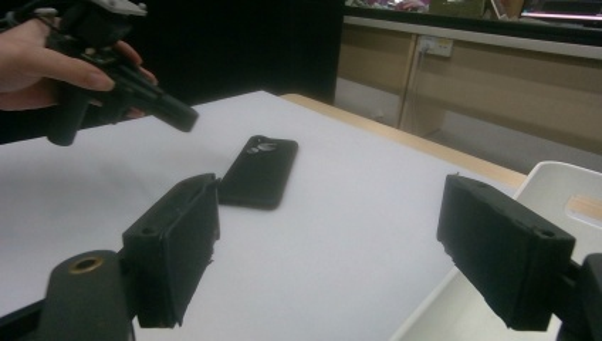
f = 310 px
Which of these two is further from the camera: the case at pixel (259, 171), the long white tray at pixel (567, 182)?
[A] the long white tray
[B] the case
[B]

Which of these two is further from the camera: point (555, 90), point (213, 135)?
[A] point (213, 135)
[B] point (555, 90)
[B]

Which of these two is further from the camera: point (358, 229), point (263, 141)?
[A] point (263, 141)
[B] point (358, 229)
[A]

Which of these two is further from the camera: point (530, 100), point (452, 264)?
[A] point (530, 100)
[B] point (452, 264)
[A]

Are the camera and point (102, 19) separated by more than 40cm?
[A] No
[B] Yes
[A]

The long white tray at pixel (567, 182) and the case at pixel (259, 171): distance?
[A] 31cm
[B] 57cm
[A]

